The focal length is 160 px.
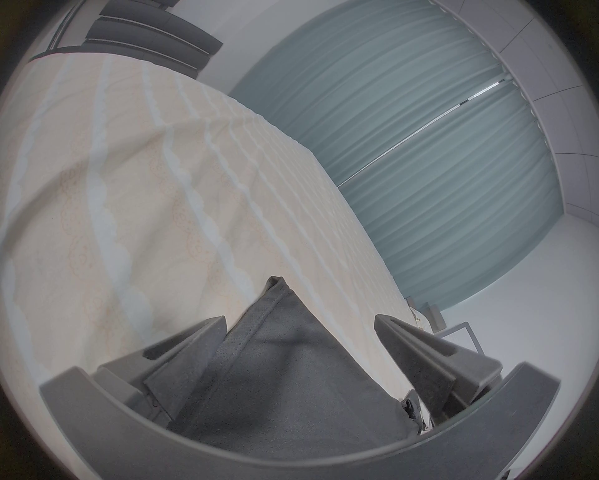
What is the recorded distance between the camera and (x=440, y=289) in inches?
49.41

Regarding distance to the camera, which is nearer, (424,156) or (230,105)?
(230,105)

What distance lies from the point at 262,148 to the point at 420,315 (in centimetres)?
154.6

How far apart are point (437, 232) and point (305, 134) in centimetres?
144.8

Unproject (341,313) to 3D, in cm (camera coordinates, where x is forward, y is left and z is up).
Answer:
(21.7, -6.2, -10.7)

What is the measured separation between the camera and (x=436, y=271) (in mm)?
1221

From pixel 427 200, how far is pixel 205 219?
60.38 inches

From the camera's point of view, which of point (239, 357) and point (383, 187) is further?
point (383, 187)

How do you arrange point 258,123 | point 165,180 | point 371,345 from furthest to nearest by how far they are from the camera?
point 258,123
point 371,345
point 165,180

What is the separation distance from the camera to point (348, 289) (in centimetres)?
28.6

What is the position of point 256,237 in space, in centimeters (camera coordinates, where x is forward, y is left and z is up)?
(16.6, 4.3, 0.2)

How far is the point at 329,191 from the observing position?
687 mm

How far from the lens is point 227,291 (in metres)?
0.110

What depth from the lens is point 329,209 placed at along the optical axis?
0.490 meters

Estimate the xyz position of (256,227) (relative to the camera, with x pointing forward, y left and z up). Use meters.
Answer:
(0.174, 0.046, 0.014)

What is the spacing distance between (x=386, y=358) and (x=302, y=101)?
1.780 m

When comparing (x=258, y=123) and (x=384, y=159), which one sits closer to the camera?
(x=258, y=123)

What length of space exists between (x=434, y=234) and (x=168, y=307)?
5.431 feet

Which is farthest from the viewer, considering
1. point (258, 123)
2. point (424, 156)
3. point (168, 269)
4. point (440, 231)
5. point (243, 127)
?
point (440, 231)

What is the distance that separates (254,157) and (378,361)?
429 mm

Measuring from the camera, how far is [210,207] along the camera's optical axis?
134mm

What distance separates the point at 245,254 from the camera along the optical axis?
142 mm

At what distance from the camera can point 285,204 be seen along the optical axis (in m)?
0.259
